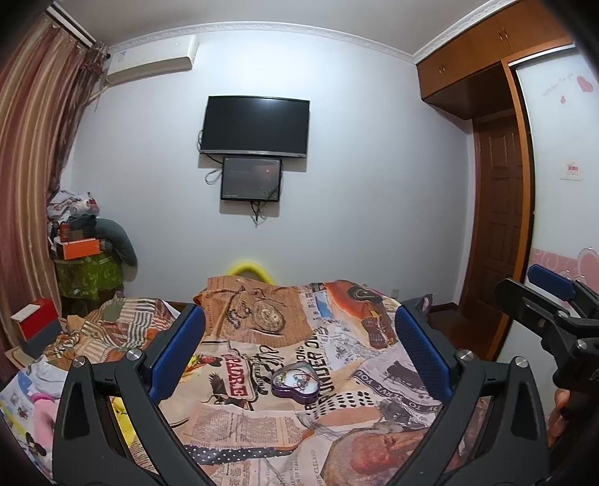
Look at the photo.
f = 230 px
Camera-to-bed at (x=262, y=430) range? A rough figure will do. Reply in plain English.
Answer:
Depth: 287 mm.
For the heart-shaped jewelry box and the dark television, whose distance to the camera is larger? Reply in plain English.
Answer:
Looks like the dark television.
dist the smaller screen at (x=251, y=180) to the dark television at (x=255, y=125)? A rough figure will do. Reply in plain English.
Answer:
I get 382 mm.
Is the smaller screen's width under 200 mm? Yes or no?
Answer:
no
